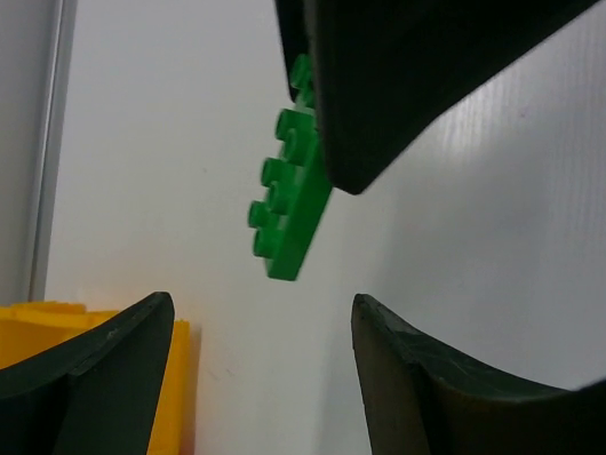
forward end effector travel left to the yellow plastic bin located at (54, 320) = 4.2 inches
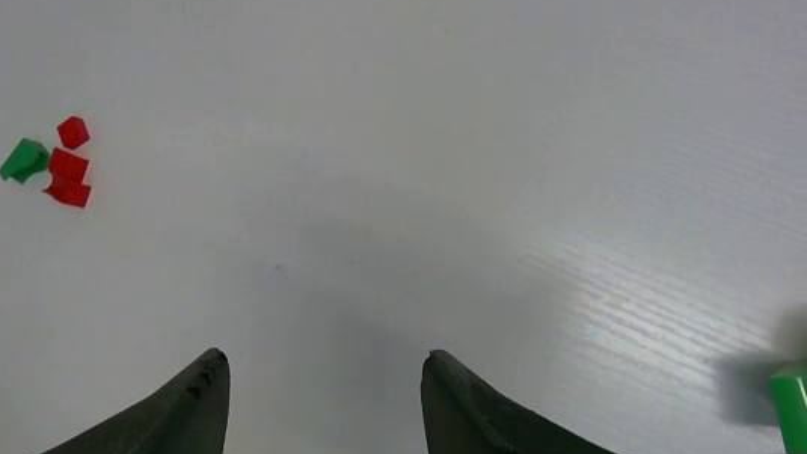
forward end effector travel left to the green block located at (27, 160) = 9.3 inches
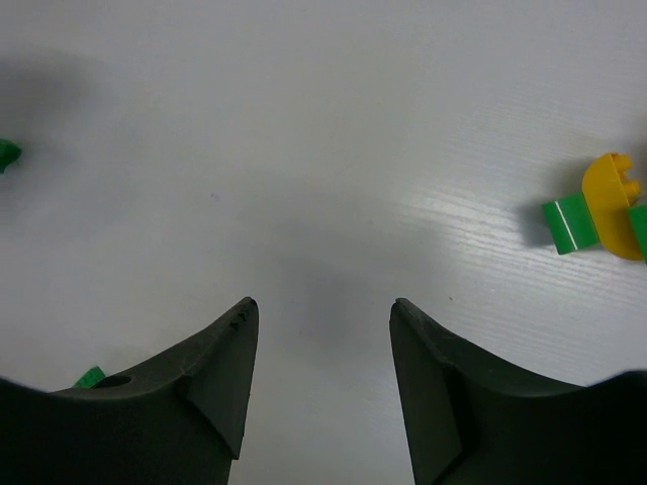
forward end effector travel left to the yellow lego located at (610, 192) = 3.4 inches
